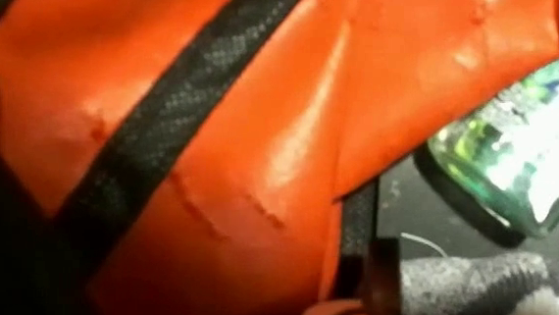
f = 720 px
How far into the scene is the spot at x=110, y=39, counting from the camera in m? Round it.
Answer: 0.14 m
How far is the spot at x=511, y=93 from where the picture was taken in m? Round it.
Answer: 0.16 m
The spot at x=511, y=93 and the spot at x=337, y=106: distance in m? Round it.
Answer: 0.04 m
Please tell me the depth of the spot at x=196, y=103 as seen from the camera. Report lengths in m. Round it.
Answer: 0.15 m
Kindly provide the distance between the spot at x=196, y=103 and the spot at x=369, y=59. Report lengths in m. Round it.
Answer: 0.04 m
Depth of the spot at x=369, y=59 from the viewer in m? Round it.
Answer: 0.16 m
